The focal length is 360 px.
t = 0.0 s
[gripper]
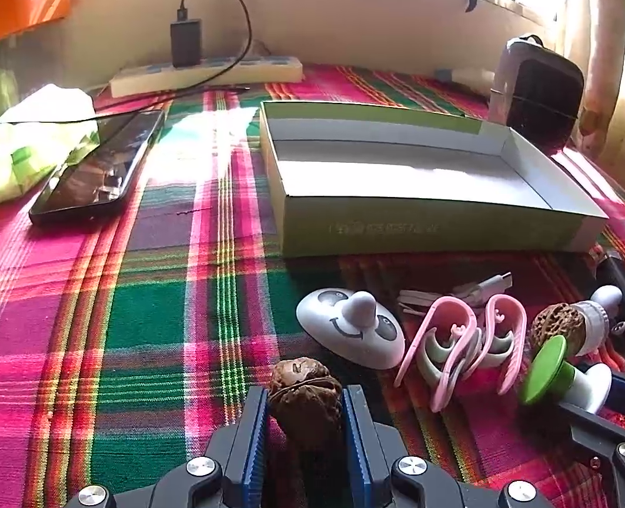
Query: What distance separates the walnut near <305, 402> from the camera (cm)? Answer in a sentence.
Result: The photo places the walnut near <305, 402> at a depth of 9.8 cm.
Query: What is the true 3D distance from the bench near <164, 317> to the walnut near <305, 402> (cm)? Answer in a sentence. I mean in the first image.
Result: Measured point to point, the bench near <164, 317> and the walnut near <305, 402> are 8.3 cm apart.
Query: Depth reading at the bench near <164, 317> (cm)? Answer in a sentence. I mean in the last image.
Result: The distance from the camera to the bench near <164, 317> is 15.0 cm.
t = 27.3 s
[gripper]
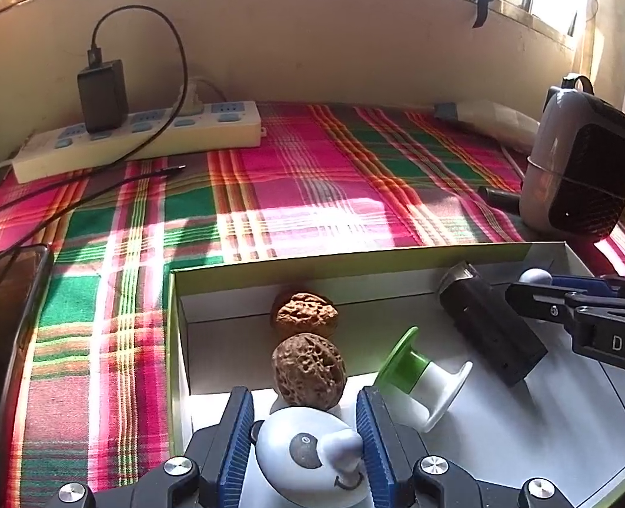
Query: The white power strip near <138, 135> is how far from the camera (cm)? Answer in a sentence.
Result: The depth of the white power strip near <138, 135> is 29.3 cm.
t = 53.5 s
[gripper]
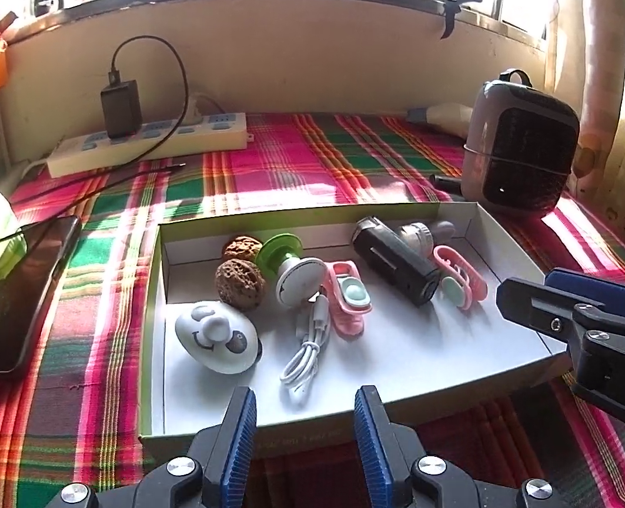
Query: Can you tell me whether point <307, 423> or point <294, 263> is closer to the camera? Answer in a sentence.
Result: Comparing point <307, 423> and point <294, 263>, the smaller distance from the camera belongs to point <307, 423>.
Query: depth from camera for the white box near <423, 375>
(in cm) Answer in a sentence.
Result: Looking through the camera, the white box near <423, 375> is about 18.3 cm away.
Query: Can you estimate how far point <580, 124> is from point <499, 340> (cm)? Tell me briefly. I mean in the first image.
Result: The estimated distance from point <580, 124> to point <499, 340> is 56.5 cm.
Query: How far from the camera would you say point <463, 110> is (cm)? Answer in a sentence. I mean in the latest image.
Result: The estimated depth of point <463, 110> from the camera is 48.9 cm.
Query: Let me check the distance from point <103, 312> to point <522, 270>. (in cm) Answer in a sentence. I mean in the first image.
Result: The real-world distance between point <103, 312> and point <522, 270> is approximately 23.6 cm.
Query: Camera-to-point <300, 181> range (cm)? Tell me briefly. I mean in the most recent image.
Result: Point <300, 181> lies at roughly 34.3 cm from the camera.
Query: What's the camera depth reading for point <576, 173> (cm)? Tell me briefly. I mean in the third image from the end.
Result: Point <576, 173> lies at roughly 37.1 cm from the camera.
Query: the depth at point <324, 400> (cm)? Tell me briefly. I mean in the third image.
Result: The photo places point <324, 400> at a depth of 16.8 cm.
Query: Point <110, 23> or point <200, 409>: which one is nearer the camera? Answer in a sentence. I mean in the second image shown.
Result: Of point <110, 23> and point <200, 409>, the lower depth value goes to point <200, 409>.
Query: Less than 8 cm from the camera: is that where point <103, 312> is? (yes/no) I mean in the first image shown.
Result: No
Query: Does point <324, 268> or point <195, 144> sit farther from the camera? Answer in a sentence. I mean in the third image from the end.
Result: Of point <324, 268> and point <195, 144>, the one with the larger depth is point <195, 144>.
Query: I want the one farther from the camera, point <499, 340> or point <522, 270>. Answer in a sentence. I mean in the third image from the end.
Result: Given point <499, 340> and point <522, 270>, the farther one from the lens is point <522, 270>.
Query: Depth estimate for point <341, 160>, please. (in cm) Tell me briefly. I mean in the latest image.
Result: Point <341, 160> is at a depth of 40.3 cm.
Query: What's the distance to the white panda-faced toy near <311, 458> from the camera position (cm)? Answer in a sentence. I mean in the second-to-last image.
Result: The photo places the white panda-faced toy near <311, 458> at a depth of 9.7 cm.
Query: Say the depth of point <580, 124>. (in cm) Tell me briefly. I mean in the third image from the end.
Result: Point <580, 124> has a depth from the camera of 46.6 cm.
